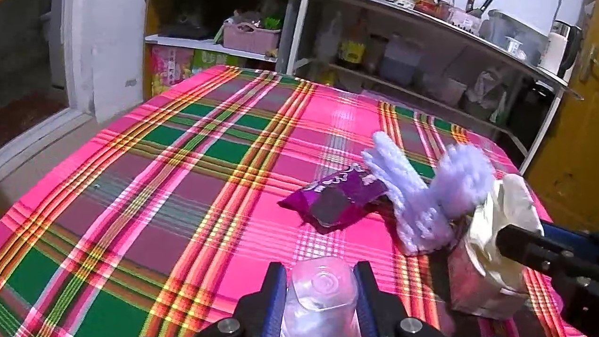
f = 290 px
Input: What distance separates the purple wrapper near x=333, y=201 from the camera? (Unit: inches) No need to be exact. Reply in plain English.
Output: The camera is separated from the purple wrapper near x=333, y=201 by 8 inches.
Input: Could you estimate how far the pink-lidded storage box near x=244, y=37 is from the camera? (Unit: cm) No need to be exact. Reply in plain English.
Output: The z-distance from the camera to the pink-lidded storage box near x=244, y=37 is 93 centimetres.
